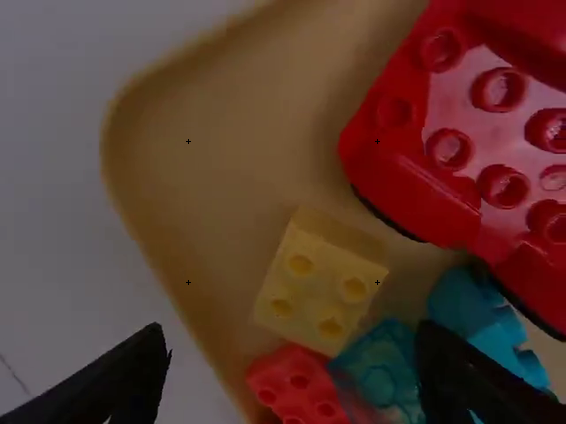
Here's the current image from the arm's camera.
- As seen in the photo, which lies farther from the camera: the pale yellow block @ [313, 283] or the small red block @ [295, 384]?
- The small red block.
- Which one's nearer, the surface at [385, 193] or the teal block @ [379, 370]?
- The surface at [385, 193].
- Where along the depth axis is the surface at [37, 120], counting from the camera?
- 13.6 centimeters.
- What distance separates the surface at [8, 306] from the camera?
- 18.1 centimeters.
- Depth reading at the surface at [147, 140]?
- 12.2 centimeters.
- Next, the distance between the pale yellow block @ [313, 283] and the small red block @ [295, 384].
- 5.0 centimeters.
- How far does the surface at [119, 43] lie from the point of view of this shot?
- 11.8 centimeters.
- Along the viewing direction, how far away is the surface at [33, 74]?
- 12.9 centimeters.
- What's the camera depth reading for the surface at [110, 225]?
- 14.7 centimeters.
